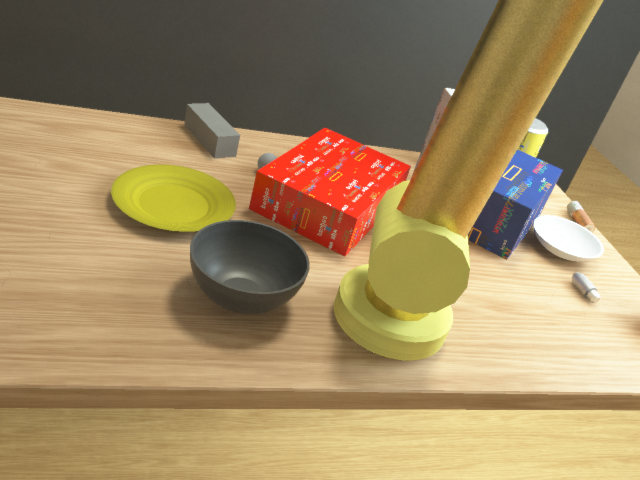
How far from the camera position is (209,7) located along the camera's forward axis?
3.732ft

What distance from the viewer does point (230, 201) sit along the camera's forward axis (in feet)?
2.82

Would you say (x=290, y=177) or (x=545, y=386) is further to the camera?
(x=290, y=177)

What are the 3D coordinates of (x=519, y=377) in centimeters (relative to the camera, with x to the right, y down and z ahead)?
(22.1, 15.3, 73.6)

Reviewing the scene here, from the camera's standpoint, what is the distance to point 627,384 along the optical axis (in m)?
0.77

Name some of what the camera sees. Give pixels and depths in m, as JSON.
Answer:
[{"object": "bowl", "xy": [247, 265], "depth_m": 0.764}, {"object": "plate", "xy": [173, 197], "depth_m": 0.855}]

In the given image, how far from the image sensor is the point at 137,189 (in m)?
0.84

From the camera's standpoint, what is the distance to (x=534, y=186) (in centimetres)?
95.3

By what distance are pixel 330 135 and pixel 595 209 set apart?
106.50 inches

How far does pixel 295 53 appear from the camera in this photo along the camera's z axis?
1217mm

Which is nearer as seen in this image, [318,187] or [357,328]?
[357,328]

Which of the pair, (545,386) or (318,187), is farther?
(318,187)

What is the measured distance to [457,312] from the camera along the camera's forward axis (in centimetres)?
80.7

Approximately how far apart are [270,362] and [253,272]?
135 mm

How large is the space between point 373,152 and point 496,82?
421 mm

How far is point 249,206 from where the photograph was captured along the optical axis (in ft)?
2.89

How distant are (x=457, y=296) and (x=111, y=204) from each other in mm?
435

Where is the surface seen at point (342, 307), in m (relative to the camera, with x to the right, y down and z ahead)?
(0.024, 0.073, 0.721)
